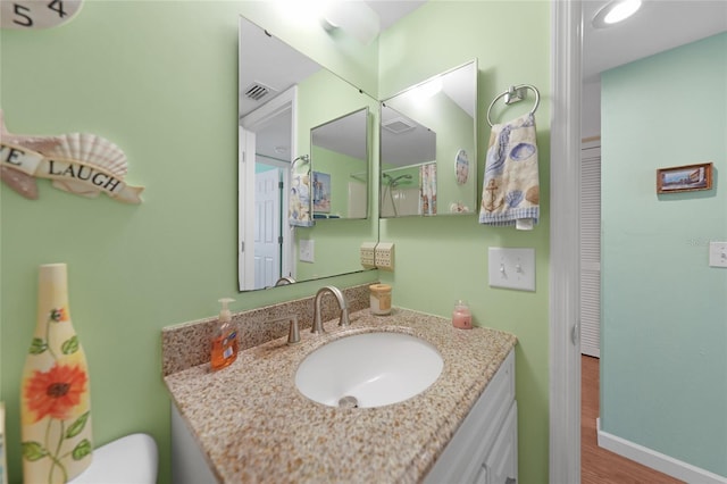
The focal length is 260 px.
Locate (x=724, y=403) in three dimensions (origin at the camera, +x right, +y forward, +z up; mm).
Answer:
(1767, 1278, -793)

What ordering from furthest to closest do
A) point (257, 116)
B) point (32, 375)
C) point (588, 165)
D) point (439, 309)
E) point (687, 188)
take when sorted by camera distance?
point (588, 165) → point (687, 188) → point (439, 309) → point (257, 116) → point (32, 375)

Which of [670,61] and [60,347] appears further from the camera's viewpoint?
[670,61]

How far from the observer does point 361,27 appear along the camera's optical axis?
1.05m

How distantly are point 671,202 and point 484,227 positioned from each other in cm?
133

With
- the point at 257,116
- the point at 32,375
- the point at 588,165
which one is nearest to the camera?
the point at 32,375

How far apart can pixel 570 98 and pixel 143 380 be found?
4.49 feet

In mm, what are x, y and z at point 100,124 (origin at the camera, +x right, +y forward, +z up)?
(-536, 532, 240)

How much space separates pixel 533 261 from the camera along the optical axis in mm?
850

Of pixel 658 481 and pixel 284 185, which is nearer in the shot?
pixel 284 185

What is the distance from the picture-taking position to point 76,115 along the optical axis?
0.51 metres

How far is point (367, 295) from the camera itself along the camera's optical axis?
116 centimetres

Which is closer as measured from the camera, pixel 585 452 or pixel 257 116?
pixel 257 116

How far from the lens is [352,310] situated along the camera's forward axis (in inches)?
43.4

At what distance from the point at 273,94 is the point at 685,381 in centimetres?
237

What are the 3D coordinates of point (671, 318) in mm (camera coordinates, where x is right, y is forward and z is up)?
(1665, 1408, -414)

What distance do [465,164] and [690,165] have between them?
1375mm

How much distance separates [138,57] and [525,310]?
1.25 metres

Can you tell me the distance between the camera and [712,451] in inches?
51.5

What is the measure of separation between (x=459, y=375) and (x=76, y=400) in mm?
748

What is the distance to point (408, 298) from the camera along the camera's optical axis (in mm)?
1151

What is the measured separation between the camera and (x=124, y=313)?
56 cm

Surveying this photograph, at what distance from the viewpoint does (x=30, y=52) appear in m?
0.47
